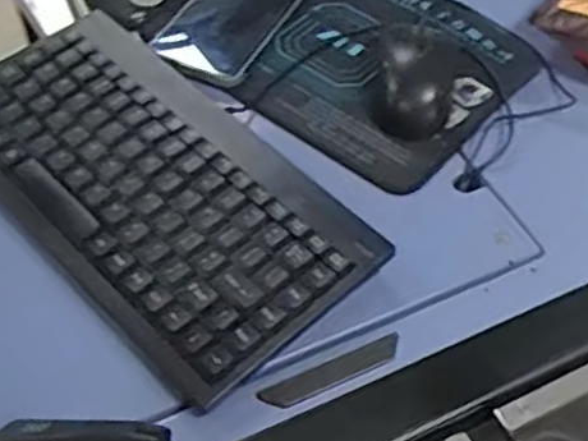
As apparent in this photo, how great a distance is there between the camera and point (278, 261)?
472 millimetres

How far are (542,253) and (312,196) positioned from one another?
0.151 m

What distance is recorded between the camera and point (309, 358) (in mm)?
463

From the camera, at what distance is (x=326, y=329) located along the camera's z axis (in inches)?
18.35

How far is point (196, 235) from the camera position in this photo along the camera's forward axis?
484 mm

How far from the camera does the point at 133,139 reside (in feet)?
1.708

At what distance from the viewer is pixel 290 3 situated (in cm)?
64.6

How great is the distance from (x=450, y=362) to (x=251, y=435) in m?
0.120

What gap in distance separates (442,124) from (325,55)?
0.108 meters

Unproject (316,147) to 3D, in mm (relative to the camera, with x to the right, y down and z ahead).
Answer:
(15, -49, 561)

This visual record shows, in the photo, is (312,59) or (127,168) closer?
(127,168)

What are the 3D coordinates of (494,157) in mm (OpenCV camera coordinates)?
(137, -43, 565)

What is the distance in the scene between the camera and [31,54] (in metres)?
0.563

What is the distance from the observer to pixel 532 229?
53.3 cm

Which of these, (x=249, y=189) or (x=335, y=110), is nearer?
(x=249, y=189)

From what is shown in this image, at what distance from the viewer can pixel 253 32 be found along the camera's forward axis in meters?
0.625

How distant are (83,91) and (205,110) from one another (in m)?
0.080

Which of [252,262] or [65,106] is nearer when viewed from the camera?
[252,262]

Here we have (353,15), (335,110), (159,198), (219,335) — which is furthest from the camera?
(353,15)

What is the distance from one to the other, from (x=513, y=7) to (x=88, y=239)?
1.497ft

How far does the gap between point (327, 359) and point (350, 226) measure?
3.08 inches

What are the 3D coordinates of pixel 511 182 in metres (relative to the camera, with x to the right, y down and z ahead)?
(0.147, -0.026, 0.557)

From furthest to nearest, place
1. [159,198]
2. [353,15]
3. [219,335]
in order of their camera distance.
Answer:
[353,15], [159,198], [219,335]
